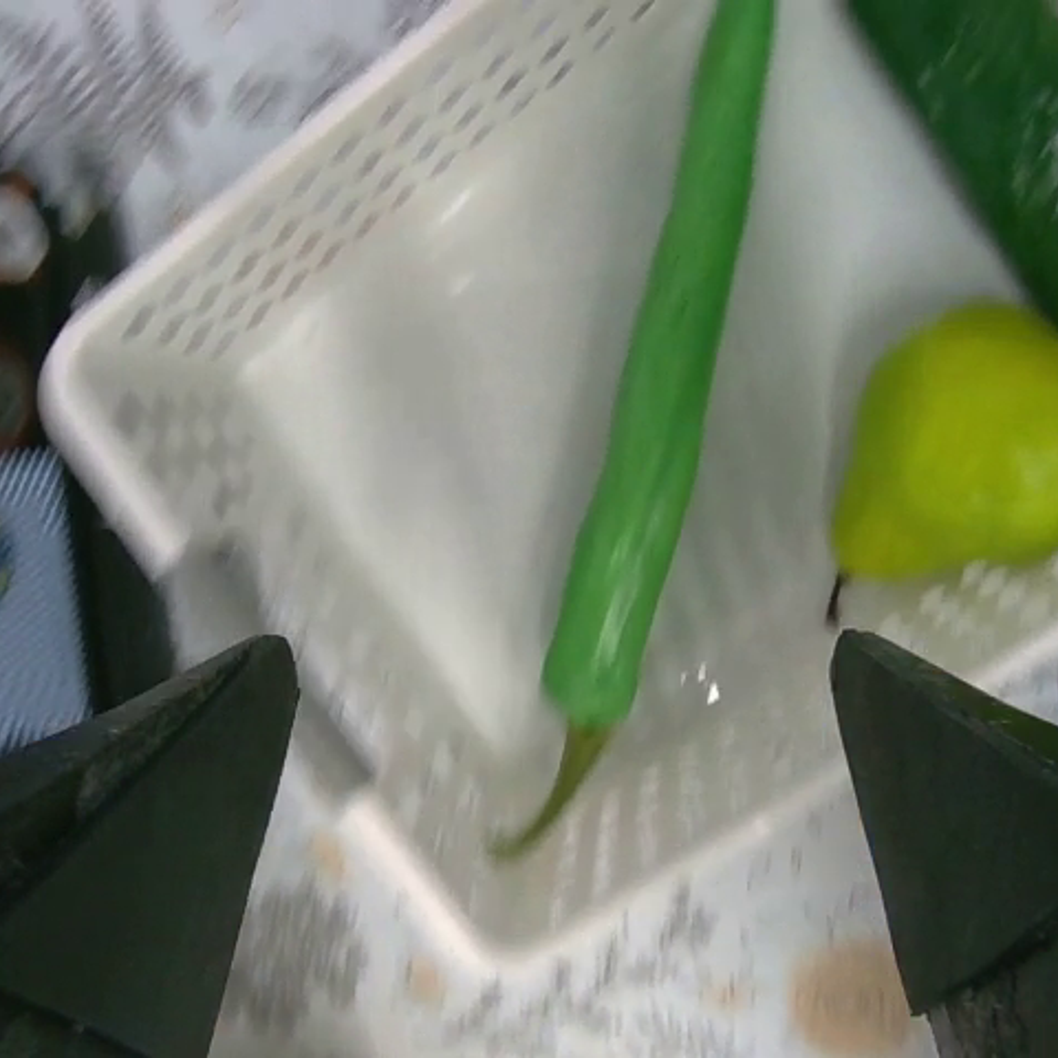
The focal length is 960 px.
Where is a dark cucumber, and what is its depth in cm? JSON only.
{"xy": [1008, 89], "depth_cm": 25.0}
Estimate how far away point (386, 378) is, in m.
0.320
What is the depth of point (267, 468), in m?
0.321
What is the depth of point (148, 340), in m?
0.266
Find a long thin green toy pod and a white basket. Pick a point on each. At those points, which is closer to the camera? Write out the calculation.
Long thin green toy pod: at (618, 552), depth ≈ 28.5 cm
White basket: at (333, 375), depth ≈ 32.2 cm
Compare the depths: 28.5 < 32.2
Closer to the camera: long thin green toy pod
